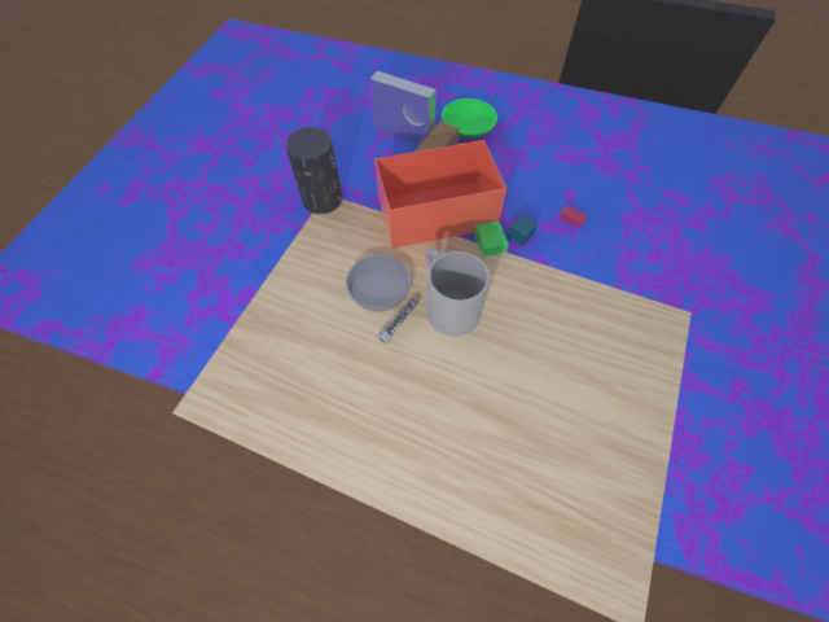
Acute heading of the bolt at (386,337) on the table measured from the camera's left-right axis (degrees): 53 degrees
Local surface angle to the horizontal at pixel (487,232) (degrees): 1 degree
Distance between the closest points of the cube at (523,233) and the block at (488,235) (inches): 0.4 inches
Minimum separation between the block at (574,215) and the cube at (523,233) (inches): 2.2 inches
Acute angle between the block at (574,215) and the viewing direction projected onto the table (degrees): 53 degrees
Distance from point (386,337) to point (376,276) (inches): 4.4 inches
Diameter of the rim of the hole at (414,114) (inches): 1.7 inches
